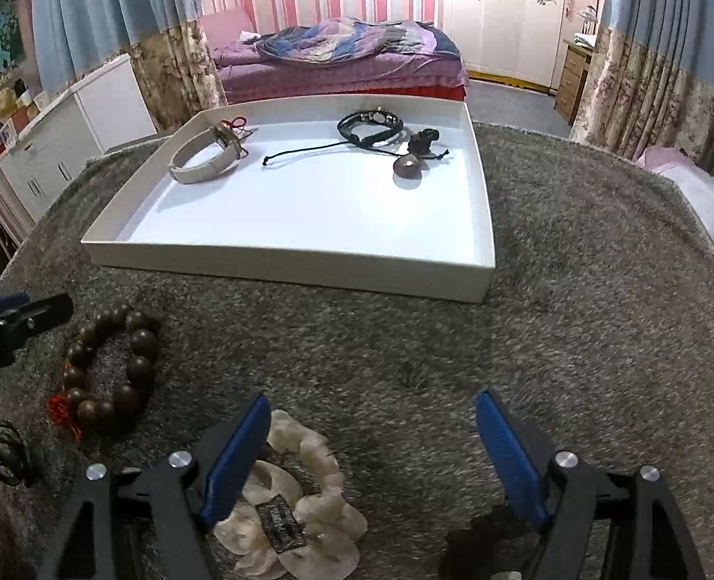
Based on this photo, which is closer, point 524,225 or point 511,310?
point 511,310

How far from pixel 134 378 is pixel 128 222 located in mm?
195

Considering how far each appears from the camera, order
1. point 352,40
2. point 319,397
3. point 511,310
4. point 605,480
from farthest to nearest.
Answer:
point 352,40 → point 511,310 → point 319,397 → point 605,480

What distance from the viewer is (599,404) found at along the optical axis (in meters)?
0.139

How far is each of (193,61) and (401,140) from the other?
141.8cm

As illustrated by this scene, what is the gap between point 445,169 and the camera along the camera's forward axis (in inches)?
10.61

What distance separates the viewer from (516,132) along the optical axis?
1.055ft

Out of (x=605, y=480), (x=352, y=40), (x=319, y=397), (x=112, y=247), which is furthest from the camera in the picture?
(x=352, y=40)

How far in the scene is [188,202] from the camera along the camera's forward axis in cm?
27.3

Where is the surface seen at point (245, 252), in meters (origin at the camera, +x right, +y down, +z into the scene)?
(-0.067, -0.023, 0.186)

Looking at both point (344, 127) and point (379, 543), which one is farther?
point (344, 127)

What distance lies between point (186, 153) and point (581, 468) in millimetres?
394

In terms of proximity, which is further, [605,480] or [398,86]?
[398,86]

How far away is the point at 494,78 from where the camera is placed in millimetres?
2669

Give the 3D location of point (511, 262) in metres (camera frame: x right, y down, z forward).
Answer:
(0.106, -0.020, 0.204)

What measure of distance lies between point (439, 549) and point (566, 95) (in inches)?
126.04

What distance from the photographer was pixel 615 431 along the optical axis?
0.418ft

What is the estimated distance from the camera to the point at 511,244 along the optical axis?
0.213 metres

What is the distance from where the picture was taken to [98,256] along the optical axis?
0.223m

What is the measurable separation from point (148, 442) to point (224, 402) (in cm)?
5.9

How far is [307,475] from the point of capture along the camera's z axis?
0.446ft

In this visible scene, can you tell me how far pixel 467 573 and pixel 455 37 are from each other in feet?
12.203

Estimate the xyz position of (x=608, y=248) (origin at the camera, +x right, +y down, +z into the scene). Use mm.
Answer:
(209, -38, 208)
